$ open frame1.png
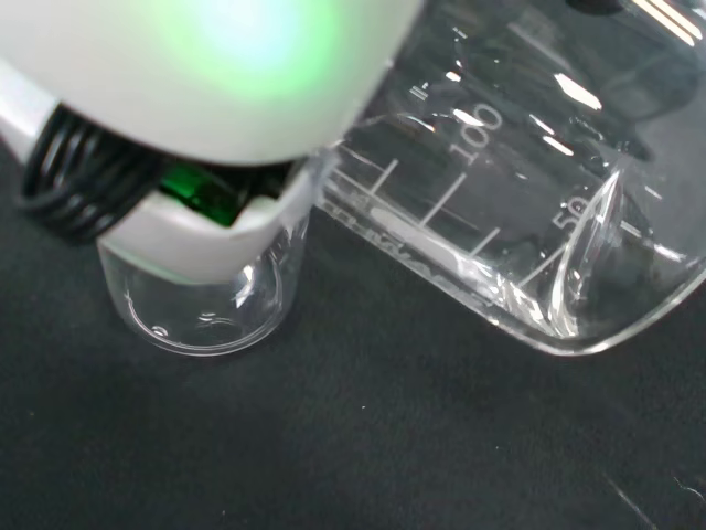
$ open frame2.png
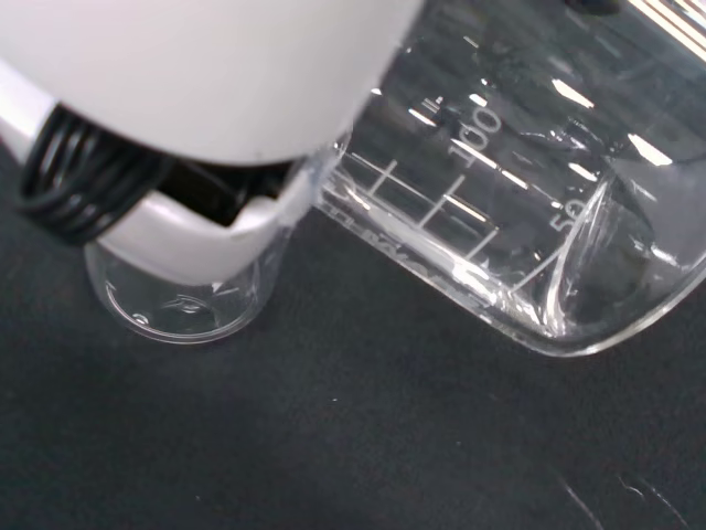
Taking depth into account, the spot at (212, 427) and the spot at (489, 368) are 10.1 centimeters apart.
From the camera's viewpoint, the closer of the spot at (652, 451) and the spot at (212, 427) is the spot at (212, 427).
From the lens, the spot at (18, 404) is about 19.9 centimeters away.
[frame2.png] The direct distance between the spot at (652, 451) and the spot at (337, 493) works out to 11.9 centimeters.
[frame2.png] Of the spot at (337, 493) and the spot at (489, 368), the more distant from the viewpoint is the spot at (489, 368).
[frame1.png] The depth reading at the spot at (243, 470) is 20.0 centimeters.
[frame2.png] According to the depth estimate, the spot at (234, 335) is 22.7 centimeters from the camera.
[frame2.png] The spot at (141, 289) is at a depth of 22.5 centimeters.
